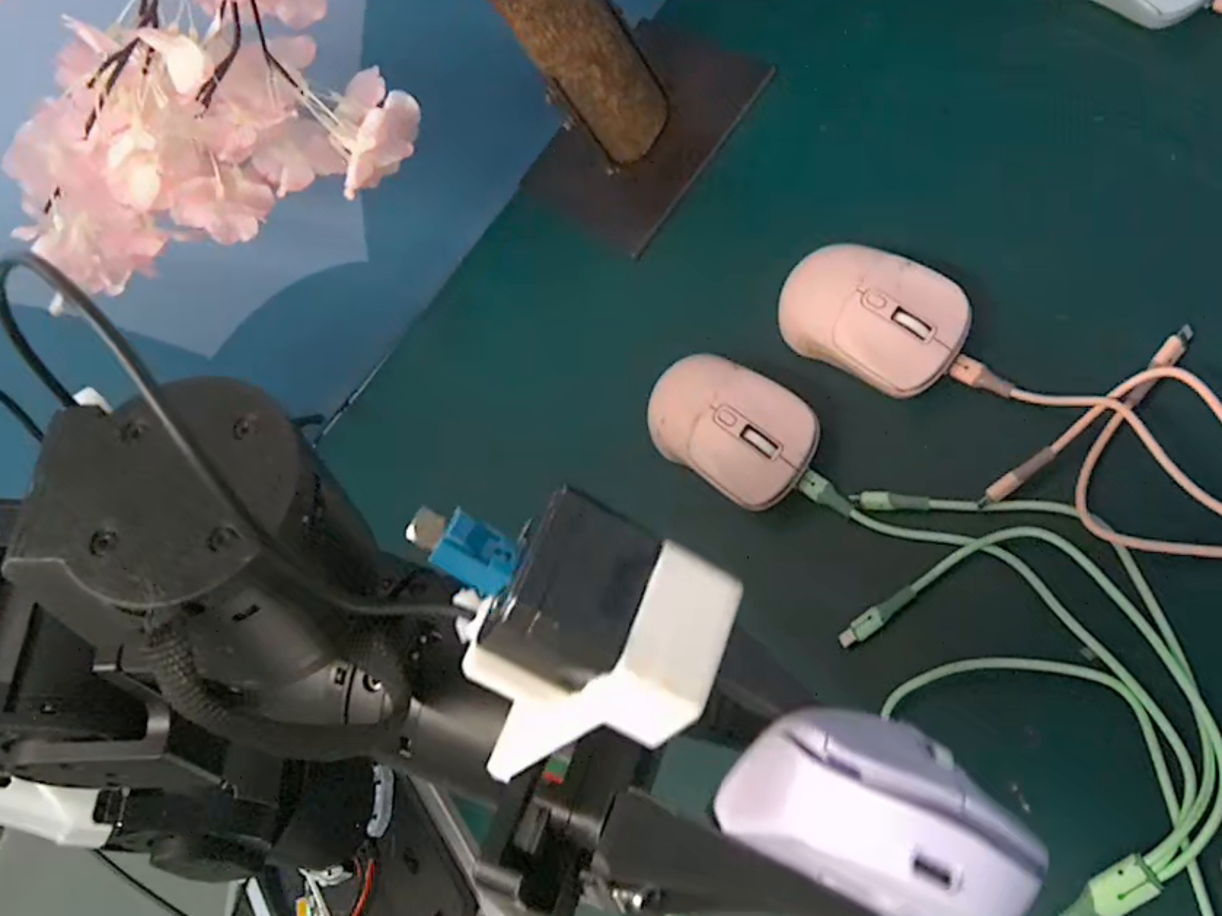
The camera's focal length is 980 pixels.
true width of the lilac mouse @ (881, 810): 3.7 centimeters
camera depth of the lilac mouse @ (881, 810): 20.3 centimeters
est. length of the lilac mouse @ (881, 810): 6.6 centimeters
